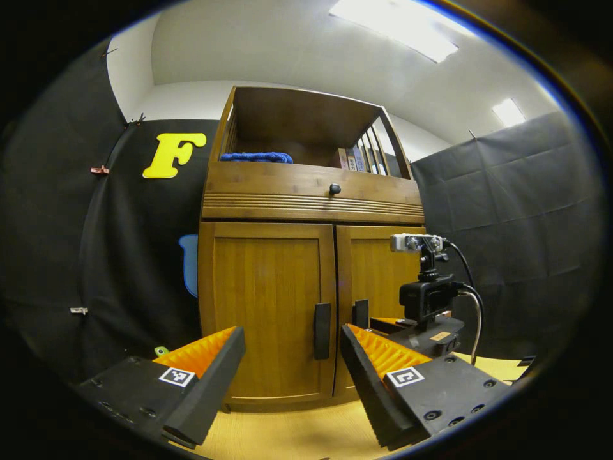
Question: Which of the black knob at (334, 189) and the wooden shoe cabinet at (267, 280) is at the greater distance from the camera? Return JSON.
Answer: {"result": "black knob"}

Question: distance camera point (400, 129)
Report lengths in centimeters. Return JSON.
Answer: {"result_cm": 201.5}

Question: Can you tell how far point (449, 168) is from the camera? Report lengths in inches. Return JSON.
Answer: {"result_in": 43.4}

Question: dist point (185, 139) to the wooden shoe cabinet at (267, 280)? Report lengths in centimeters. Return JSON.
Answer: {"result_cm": 96.1}

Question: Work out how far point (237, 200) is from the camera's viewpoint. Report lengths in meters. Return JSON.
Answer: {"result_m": 0.404}

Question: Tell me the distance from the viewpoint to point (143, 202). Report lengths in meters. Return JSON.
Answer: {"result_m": 0.679}

